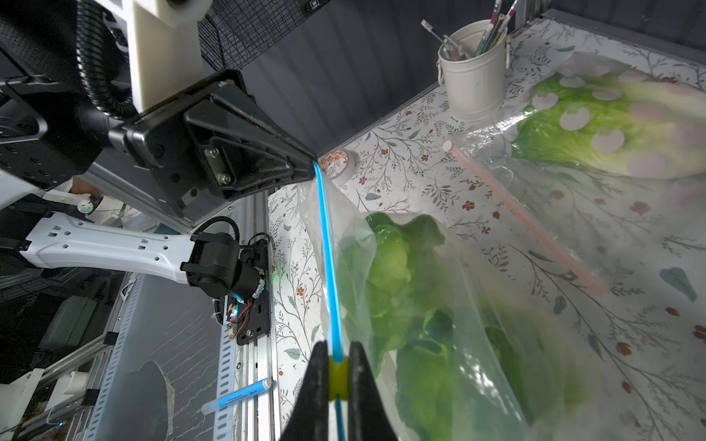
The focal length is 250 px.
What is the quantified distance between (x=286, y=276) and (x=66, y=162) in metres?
0.34

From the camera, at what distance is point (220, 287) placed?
40.3 cm

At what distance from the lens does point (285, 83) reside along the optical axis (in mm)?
530

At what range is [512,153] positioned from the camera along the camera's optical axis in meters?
0.34

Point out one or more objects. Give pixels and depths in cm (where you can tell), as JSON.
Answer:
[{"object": "cabbages", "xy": [389, 259]}, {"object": "yellow slider", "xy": [338, 376], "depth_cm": 7.6}]

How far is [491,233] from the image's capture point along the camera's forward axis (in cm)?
34.5

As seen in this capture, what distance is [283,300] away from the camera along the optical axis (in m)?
0.46

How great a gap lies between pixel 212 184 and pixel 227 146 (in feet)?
0.11

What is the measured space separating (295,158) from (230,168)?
0.177ft

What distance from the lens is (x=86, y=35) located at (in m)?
0.13

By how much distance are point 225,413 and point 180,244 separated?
26.5 centimetres

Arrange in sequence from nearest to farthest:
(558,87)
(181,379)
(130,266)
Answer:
(558,87)
(130,266)
(181,379)

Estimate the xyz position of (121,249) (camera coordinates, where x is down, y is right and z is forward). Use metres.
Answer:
(0.046, -0.327, 0.367)

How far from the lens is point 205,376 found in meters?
0.46

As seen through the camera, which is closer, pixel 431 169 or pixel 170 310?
pixel 431 169

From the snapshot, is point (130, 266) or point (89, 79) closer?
point (89, 79)

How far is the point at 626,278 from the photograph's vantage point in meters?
0.26

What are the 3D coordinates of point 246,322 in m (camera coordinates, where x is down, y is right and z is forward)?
(0.182, -0.177, 0.457)
